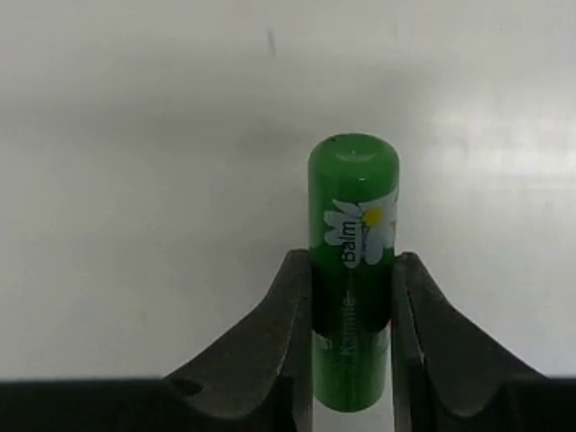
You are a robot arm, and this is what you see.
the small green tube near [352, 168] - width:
15 mm.
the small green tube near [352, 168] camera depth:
118 mm.
